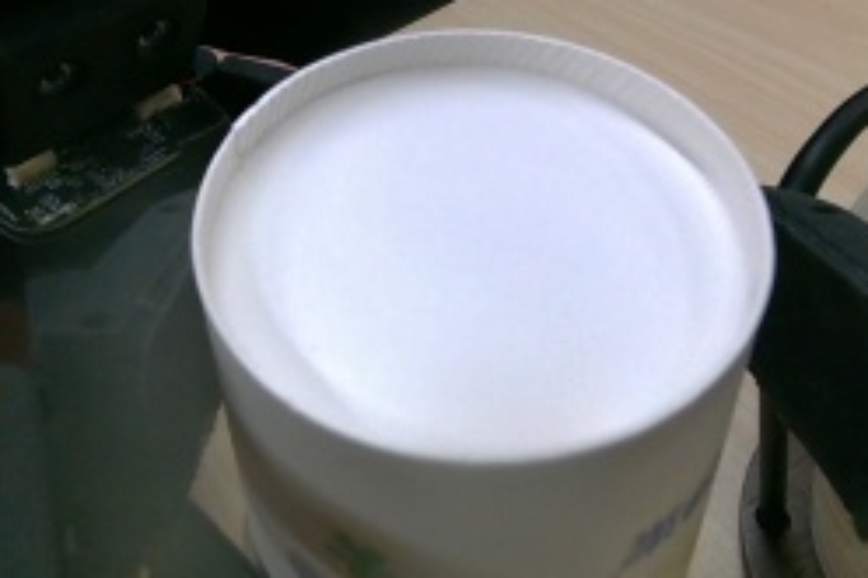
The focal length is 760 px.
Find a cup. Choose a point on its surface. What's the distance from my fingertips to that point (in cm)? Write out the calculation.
Where the fingertips would meet: pixel (478, 229), depth ~ 11.2 cm
Cup: pixel (484, 222), depth ~ 7.3 cm
Forward = object depth - fingertip depth = 7.3 - 11.2 = -3.9 cm
Right of the fingertips ~ -0.3 cm
Down from the fingertips ~ -0.3 cm
Distance = sqrt(forward**2 + right**2 + down**2) = sqrt((-3.9)**2 + (-0.3)**2 + (-0.3)**2) = 3.9 cm
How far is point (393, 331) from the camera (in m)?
0.065
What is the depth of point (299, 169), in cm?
7.7
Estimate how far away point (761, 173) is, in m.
0.312
